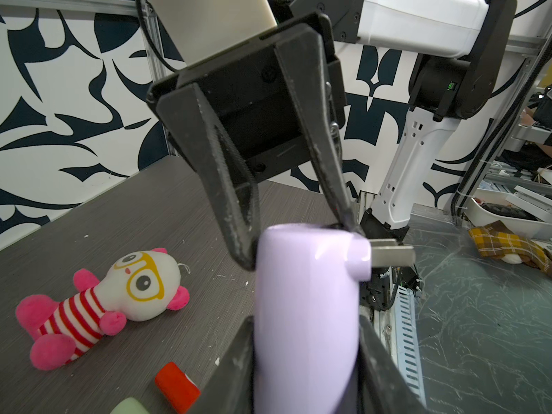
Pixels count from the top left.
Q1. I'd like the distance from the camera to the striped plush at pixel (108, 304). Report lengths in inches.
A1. It's about 15 in away.

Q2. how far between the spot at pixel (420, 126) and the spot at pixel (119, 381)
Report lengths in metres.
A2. About 0.56 m apart.

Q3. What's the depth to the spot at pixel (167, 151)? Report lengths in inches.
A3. 37 in or so.

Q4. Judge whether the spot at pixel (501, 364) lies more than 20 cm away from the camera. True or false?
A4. true

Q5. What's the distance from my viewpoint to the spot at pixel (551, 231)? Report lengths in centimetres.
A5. 58 cm.

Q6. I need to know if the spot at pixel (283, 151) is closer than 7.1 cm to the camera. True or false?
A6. false

